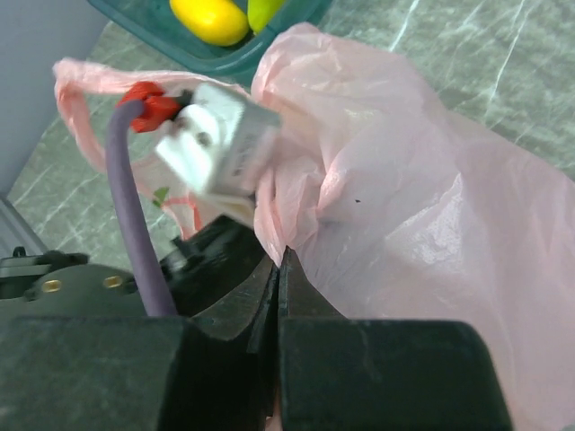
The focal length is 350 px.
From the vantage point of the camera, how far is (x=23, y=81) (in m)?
0.545

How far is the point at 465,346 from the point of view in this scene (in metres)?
0.033

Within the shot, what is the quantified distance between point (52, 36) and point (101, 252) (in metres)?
0.353

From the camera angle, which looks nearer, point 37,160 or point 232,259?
point 232,259

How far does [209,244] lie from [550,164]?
285 mm

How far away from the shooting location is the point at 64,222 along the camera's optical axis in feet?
1.729

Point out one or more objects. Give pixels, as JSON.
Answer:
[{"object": "plastic bag", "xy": [404, 180]}]

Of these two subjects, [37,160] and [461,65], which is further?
[37,160]

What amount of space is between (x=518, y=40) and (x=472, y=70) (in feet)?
0.152

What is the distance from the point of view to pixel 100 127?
1.757ft

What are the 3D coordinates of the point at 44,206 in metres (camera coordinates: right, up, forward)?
(-0.396, 0.011, 0.553)

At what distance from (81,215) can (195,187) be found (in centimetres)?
45.3

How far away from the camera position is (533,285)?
0.854ft

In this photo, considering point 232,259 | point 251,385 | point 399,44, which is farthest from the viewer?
point 399,44

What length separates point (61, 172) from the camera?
0.553 meters

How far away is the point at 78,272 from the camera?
0.132 meters

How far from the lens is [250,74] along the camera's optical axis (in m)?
0.383

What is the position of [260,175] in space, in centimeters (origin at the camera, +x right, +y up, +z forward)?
(-1.6, 1.8, 17.1)
